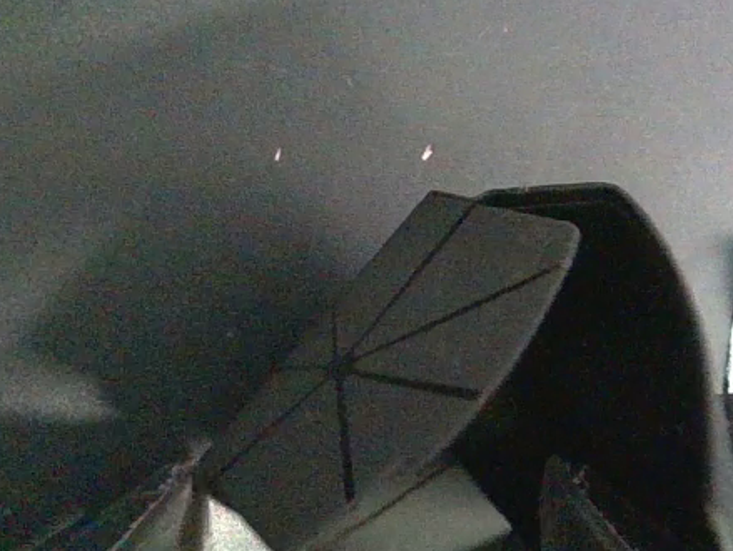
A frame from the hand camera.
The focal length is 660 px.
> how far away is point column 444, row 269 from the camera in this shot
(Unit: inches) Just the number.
3.1
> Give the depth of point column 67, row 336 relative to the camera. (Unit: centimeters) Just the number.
8.3
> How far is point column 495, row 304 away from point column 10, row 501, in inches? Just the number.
2.5
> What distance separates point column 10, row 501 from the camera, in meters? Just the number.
0.082
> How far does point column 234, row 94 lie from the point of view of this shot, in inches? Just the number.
3.7
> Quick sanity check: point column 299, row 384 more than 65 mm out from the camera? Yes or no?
Yes
